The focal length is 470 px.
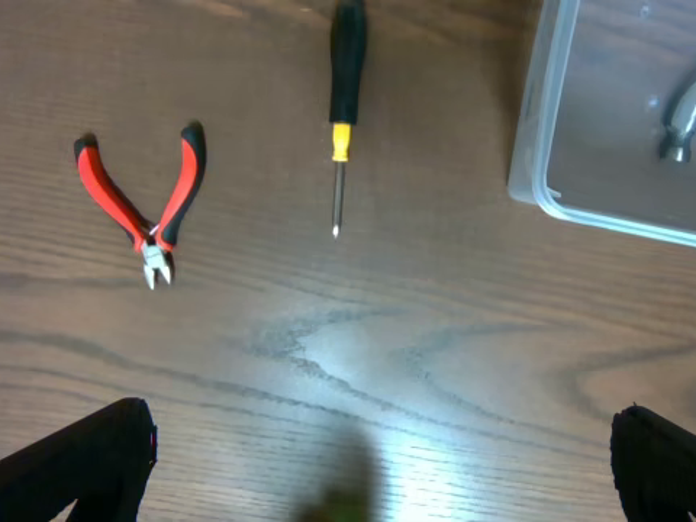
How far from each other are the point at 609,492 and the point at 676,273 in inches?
6.55

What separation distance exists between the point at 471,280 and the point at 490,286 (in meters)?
0.014

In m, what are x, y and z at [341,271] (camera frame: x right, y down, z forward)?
(-0.004, 0.008, 0.327)

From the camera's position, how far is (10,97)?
332mm

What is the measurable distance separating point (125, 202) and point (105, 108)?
6.4 centimetres

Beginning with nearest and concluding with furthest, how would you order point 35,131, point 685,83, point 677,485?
point 677,485 → point 685,83 → point 35,131

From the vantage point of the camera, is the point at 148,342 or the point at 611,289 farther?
the point at 148,342

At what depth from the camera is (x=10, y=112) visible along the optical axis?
1.092ft

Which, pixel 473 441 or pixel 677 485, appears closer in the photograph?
pixel 677 485

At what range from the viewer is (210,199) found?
1.077 ft

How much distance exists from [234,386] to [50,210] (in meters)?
0.174

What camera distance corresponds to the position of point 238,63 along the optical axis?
31.8 cm

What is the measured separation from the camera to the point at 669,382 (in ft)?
1.040

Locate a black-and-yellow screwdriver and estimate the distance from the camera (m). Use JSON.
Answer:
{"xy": [341, 108], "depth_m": 0.306}

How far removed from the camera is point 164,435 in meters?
0.347

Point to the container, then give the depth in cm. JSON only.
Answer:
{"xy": [570, 161], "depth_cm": 30.7}

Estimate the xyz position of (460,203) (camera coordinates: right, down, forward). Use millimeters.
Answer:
(77, -39, 316)

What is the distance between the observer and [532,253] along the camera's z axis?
31.6cm

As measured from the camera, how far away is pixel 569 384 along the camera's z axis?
322 mm
